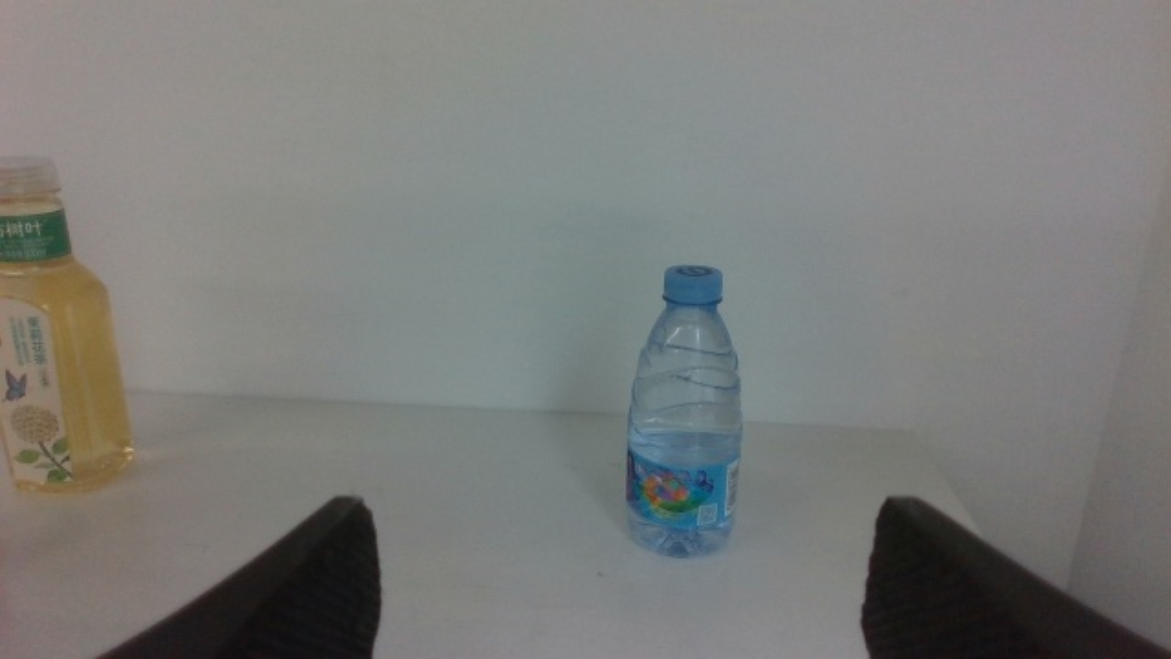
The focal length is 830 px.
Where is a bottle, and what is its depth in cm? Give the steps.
Pixel: (685, 429)
Edge pixels: (681, 555), (690, 266)
Apparent size = √((690 − 681)² + (555 − 266)²) = 289 px
Real size ≈ 16.7 cm
Depth = focal length × real size / apparent size = 830 × 16.7 / 289 = 48.0 cm
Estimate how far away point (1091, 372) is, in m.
0.63
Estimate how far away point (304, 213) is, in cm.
64.7
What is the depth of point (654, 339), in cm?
46.2
